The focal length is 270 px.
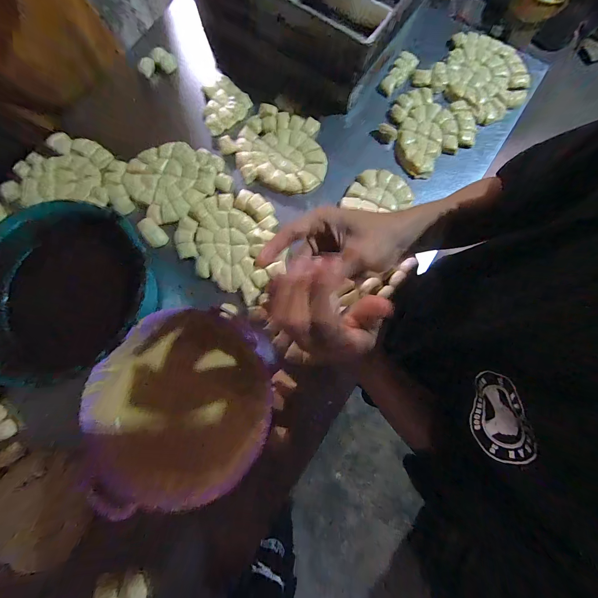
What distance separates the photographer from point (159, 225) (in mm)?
583

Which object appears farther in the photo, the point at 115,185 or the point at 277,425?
the point at 115,185

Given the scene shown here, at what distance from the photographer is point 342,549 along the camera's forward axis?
4.245 feet

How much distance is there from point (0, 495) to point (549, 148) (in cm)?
101.7

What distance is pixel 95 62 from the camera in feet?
2.11

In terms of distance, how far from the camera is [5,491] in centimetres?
48.5

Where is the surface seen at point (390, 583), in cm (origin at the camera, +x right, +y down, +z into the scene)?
(41.5, 129.5, 124.4)

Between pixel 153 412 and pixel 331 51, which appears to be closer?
pixel 153 412

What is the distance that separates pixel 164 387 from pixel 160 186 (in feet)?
1.39

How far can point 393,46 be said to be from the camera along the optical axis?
2.061 feet

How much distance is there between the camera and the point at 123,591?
48.0 centimetres

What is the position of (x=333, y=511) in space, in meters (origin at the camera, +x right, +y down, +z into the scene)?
(0.176, 1.077, 1.387)

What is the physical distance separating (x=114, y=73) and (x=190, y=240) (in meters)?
0.50

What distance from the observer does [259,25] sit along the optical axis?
0.58 m

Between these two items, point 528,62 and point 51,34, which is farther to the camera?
point 528,62

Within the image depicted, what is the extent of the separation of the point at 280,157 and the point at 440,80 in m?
0.42

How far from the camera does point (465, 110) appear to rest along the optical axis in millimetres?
628

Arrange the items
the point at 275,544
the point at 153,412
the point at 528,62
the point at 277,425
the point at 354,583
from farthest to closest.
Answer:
the point at 354,583
the point at 275,544
the point at 528,62
the point at 277,425
the point at 153,412

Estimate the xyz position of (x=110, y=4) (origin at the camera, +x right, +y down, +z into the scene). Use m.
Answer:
(-0.615, -0.959, 0.891)

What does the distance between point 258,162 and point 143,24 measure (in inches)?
38.74

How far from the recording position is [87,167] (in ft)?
1.98

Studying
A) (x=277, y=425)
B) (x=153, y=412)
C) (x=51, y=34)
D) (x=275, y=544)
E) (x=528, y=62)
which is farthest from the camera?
(x=275, y=544)

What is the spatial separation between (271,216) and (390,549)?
5.387 ft
